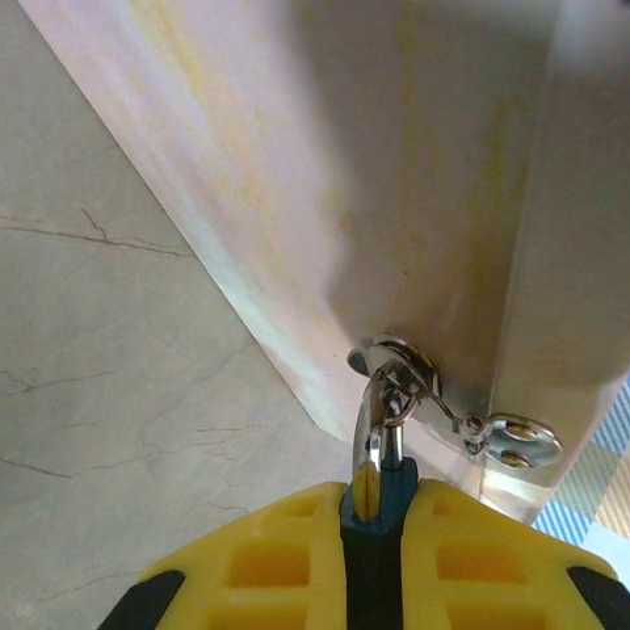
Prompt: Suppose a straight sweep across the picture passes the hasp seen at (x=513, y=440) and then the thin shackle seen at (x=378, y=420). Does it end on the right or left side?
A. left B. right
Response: A.

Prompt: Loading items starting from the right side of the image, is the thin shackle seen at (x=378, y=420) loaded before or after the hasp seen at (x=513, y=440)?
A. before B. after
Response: B.

